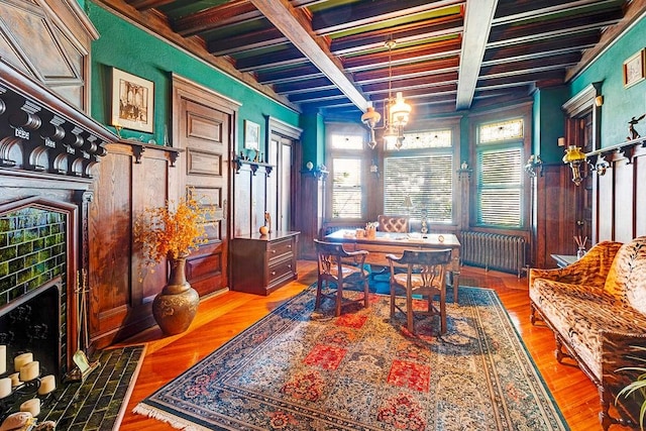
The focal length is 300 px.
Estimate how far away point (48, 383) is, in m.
1.900
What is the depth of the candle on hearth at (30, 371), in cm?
184.1
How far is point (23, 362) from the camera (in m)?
1.862
